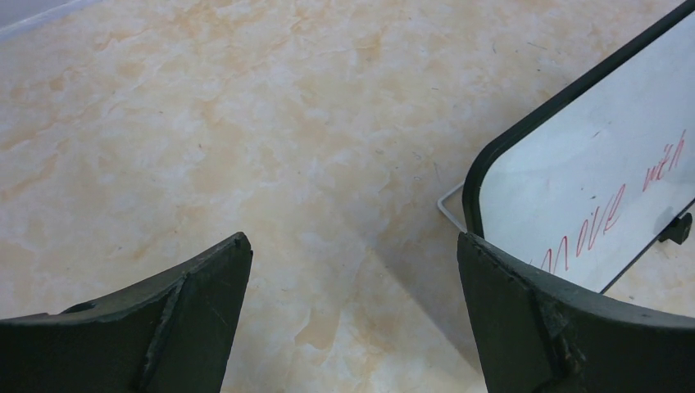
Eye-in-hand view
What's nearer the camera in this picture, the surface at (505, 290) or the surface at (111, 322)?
The surface at (111, 322), by the look of it.
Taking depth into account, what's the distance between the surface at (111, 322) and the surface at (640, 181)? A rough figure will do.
It's about 29 centimetres.
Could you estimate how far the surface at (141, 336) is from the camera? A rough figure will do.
7 centimetres or so.
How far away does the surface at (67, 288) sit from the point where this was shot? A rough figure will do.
Somewhere near 29 centimetres.
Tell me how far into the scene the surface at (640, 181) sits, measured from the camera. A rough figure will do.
23 centimetres.
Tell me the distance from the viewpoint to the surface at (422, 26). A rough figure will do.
Roughly 43 centimetres.
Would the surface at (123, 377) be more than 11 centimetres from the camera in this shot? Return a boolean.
false
